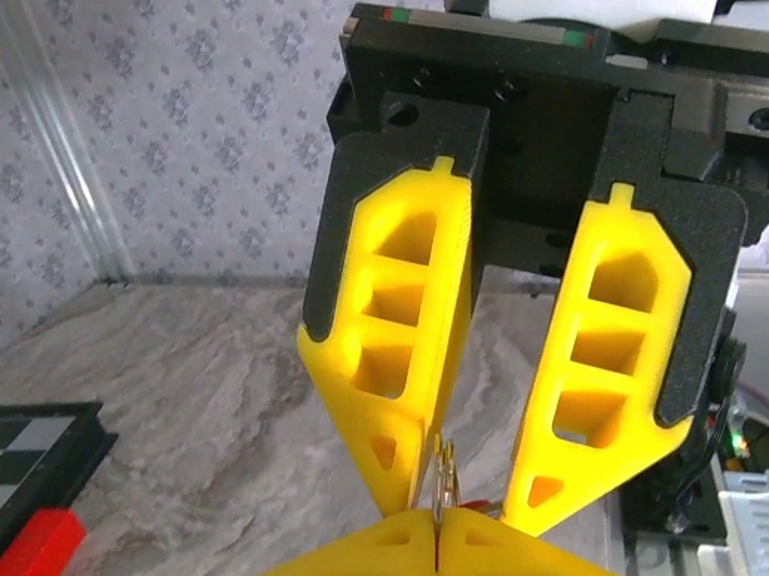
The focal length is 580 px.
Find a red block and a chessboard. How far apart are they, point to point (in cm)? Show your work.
Red block: pixel (34, 561), depth: about 40.9 cm
Chessboard: pixel (18, 462), depth: about 47.8 cm
Gap in the image plane: about 8.1 cm
Depth gap = 47.8 - 40.9 = 6.9 cm
Distance = sqrt(gap in the image plane^2 + depth gap^2) = sqrt(8.1^2 + 6.9^2) = 10.6 cm
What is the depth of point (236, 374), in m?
0.625
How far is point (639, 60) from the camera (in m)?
0.111
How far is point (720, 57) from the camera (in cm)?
10.8
